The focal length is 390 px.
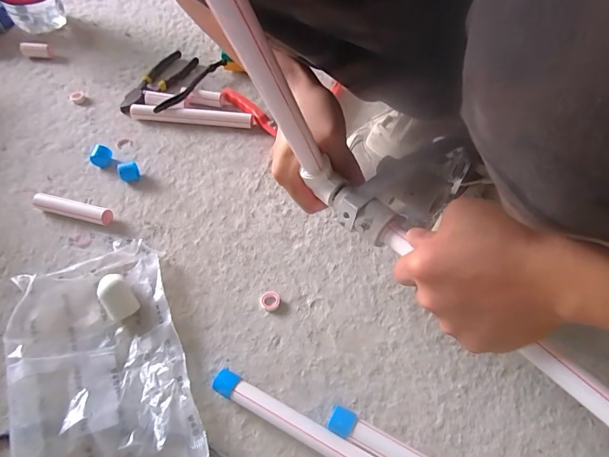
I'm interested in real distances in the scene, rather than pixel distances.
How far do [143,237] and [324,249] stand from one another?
0.717ft

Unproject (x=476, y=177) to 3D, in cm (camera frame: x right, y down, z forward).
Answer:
(18.7, -5.4, 42.0)

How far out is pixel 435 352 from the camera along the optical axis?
1.271ft

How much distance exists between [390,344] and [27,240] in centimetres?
44.2

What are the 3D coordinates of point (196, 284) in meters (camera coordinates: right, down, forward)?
(-0.121, 0.065, 0.439)

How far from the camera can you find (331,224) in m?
0.49

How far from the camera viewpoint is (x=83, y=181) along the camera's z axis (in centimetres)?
53.6

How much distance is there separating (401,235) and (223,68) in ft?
1.60

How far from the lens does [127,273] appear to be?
441 millimetres

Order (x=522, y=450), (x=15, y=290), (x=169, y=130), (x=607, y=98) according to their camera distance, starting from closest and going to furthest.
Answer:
1. (x=607, y=98)
2. (x=522, y=450)
3. (x=15, y=290)
4. (x=169, y=130)

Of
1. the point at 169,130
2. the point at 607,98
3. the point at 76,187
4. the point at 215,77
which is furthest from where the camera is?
the point at 215,77

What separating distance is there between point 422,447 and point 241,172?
398 millimetres

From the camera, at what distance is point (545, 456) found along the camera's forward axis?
1.075 ft

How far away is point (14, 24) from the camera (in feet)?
2.44

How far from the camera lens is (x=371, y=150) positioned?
0.49m

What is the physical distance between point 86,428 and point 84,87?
1.729 feet

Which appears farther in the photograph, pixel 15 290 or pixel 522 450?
pixel 15 290

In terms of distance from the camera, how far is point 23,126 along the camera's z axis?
59.4cm

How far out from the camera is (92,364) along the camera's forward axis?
37.8 centimetres

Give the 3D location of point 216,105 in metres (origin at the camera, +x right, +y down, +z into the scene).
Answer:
(-0.135, -0.185, 0.625)

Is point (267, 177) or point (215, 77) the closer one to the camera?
point (267, 177)

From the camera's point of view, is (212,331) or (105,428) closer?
(105,428)
